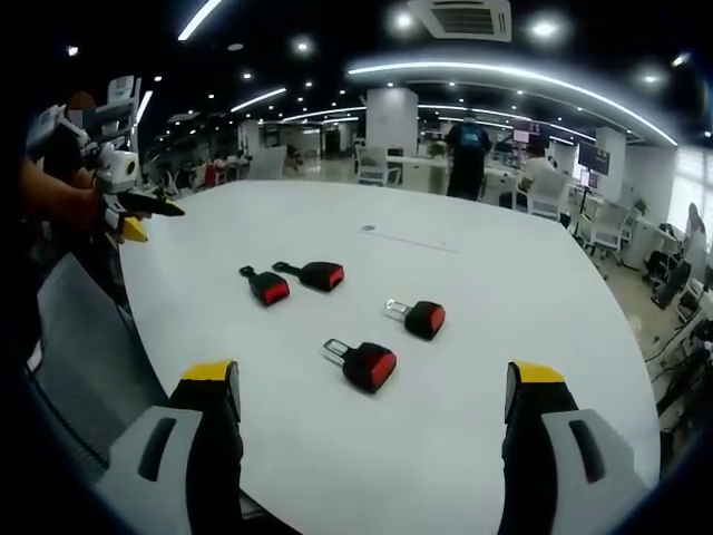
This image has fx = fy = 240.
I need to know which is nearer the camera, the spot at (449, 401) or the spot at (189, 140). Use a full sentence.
Of the spot at (449, 401) and the spot at (189, 140), the shallower in depth is the spot at (449, 401).
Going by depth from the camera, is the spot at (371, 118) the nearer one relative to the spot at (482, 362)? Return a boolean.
false
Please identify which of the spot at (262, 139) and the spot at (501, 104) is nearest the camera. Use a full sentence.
Looking at the spot at (262, 139) and the spot at (501, 104), what sits nearer the lens is the spot at (501, 104).
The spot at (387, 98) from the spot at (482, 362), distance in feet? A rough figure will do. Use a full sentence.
From the spot at (387, 98) to the spot at (482, 362) it is 18 ft.
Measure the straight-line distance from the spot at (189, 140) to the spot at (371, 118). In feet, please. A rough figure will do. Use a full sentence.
The spot at (189, 140) and the spot at (371, 118) sit about 15 ft from each other.
